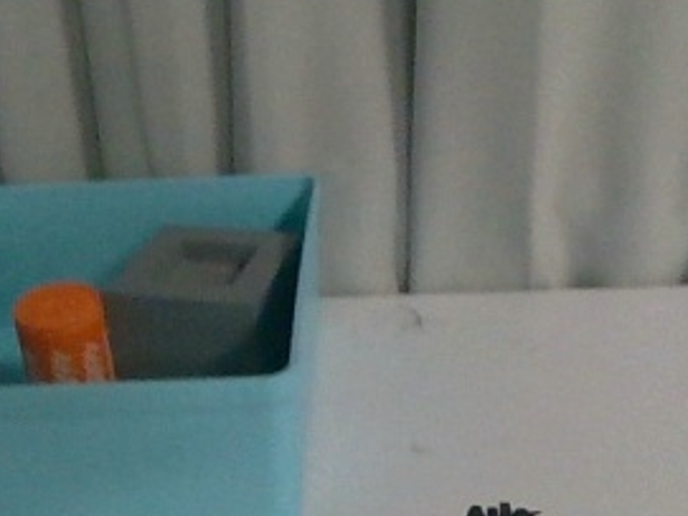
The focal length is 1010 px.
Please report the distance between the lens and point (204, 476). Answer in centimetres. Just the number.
46.3
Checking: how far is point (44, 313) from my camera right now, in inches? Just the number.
20.7
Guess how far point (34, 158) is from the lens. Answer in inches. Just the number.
25.7
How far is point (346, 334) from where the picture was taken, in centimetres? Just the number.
66.2
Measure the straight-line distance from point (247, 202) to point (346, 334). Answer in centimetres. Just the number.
10.7
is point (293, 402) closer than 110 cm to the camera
yes
